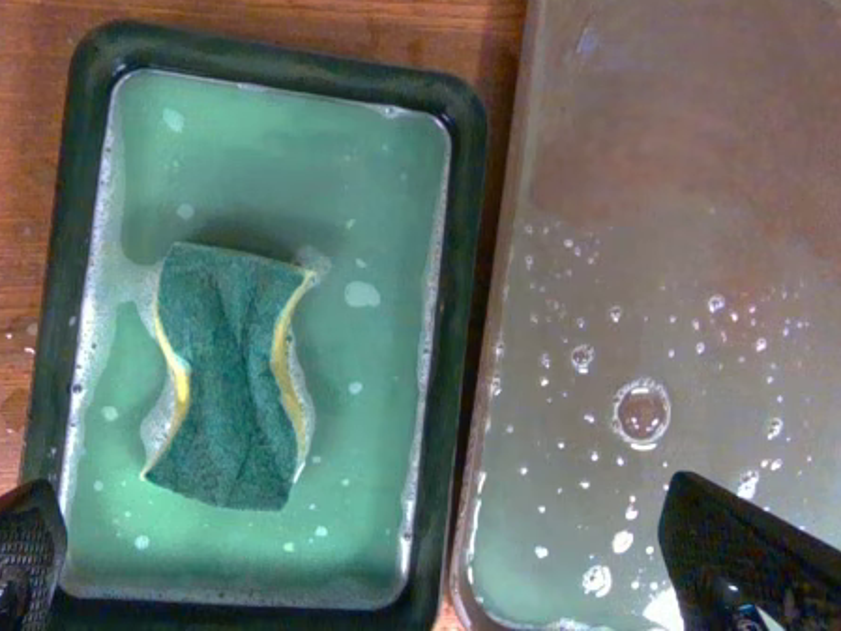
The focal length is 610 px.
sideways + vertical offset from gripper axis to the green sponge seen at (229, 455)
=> Left by 62 millimeters; down by 113 millimeters.
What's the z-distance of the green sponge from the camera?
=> Around 273 millimeters.
